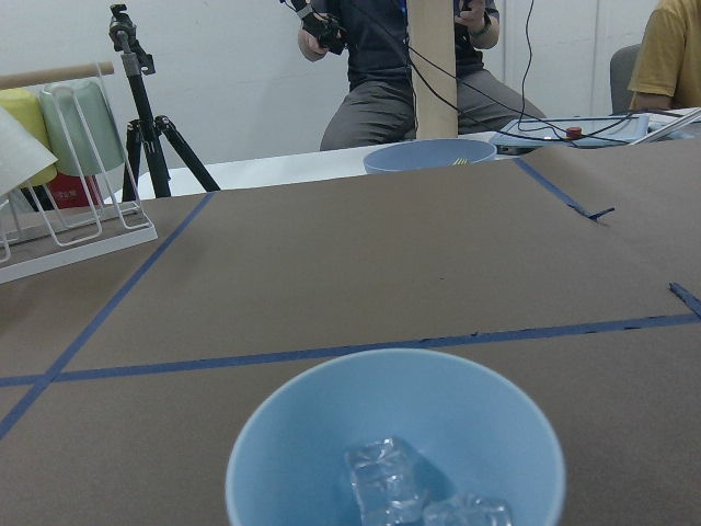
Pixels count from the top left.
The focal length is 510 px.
Input: Who's closer to the camera, the surface at x=275, y=473 or the surface at x=632, y=418?
Output: The surface at x=275, y=473
Input: Estimate the distance between the camera and the surface at x=13, y=155.
Output: About 44.4 centimetres
Input: As seen in the photo, which lies farther from the camera: the surface at x=152, y=338 or the surface at x=415, y=67?
Output: The surface at x=415, y=67
Input: Is the surface at x=661, y=115 in excess of 220 centimetres from the lens?
Output: No
Input: 80 centimetres: is the surface at x=548, y=129 farther than that from the camera?
Output: Yes
